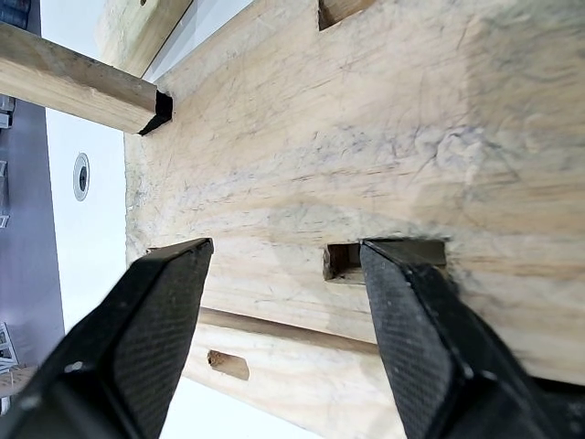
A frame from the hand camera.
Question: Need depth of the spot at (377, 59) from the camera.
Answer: 9.2 centimeters.

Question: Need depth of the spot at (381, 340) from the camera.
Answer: 7.8 centimeters.

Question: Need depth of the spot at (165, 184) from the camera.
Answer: 17.3 centimeters.

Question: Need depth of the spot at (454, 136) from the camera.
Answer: 8.2 centimeters.

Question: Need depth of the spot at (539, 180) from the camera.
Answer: 7.1 centimeters.

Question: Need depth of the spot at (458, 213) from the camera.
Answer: 8.2 centimeters.

